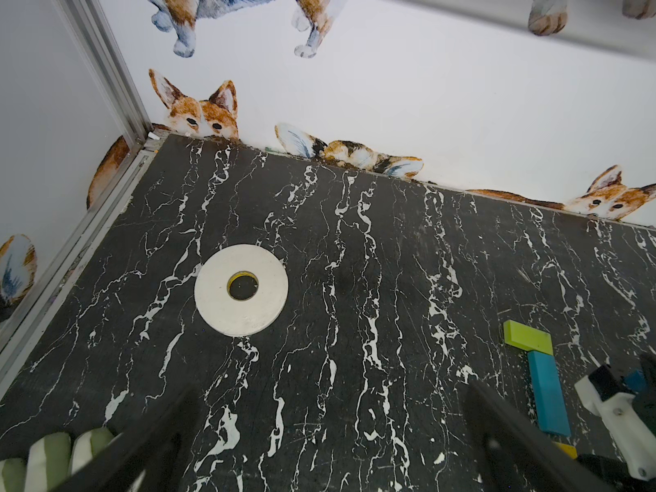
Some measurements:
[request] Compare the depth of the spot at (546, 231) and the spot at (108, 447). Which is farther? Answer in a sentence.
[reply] Between the spot at (108, 447) and the spot at (546, 231), the one that lies farther from the camera is the spot at (546, 231).
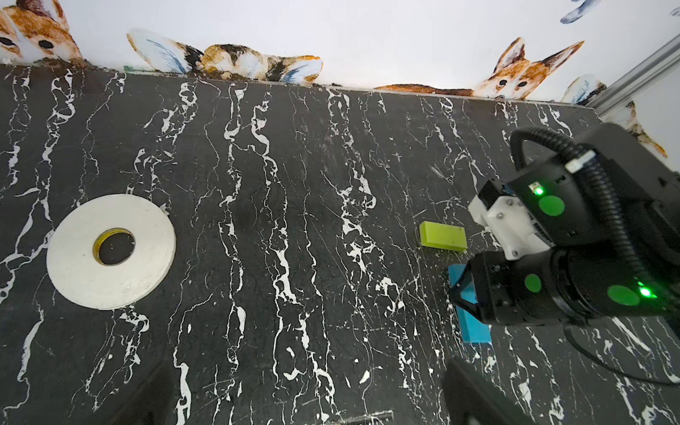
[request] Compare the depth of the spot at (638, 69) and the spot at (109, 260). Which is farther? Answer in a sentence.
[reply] Between the spot at (109, 260) and the spot at (638, 69), the one that lies farther from the camera is the spot at (638, 69).
